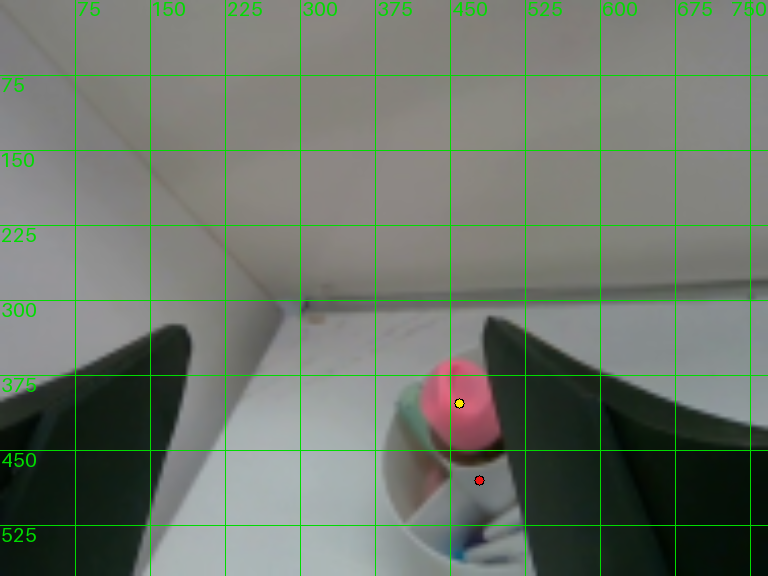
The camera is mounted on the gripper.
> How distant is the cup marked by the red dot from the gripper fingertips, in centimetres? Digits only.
19.0
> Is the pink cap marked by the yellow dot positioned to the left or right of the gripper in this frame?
right
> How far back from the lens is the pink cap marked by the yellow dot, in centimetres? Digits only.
27.5
